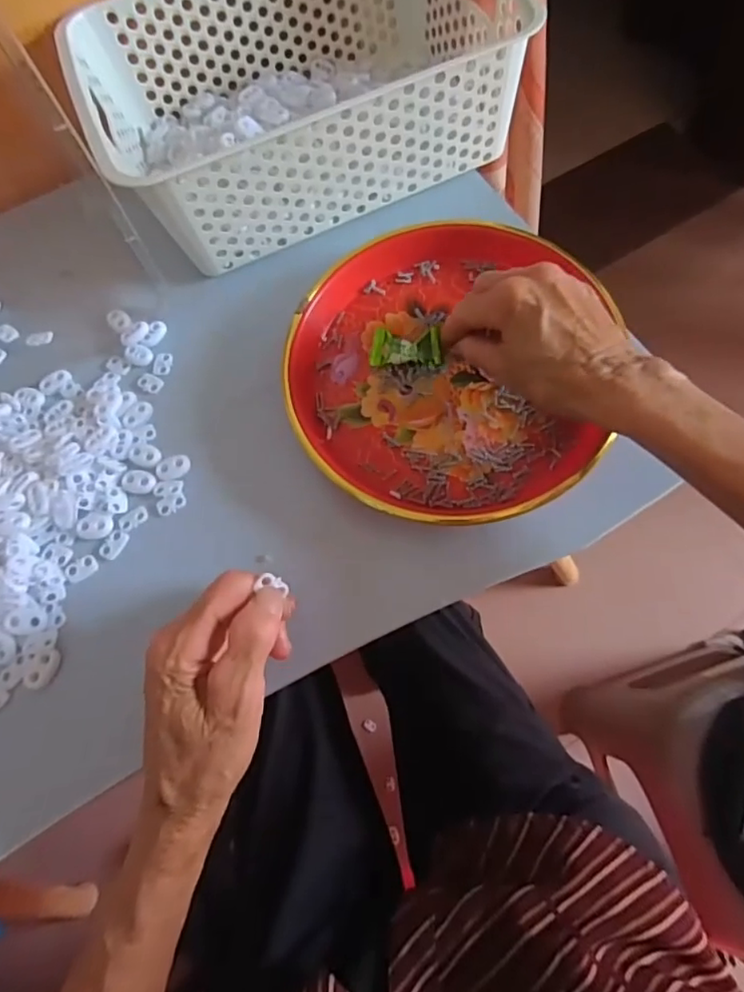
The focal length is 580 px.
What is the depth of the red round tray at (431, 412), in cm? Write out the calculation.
Endpoints: (292, 319), (622, 319)
Actual size ≈ 22.6 cm
Size in pixels = 622 - 292 = 330 px
Depth = focal length × actual size / size in pixels = 580 × 22.6 / 330 = 39.7 cm
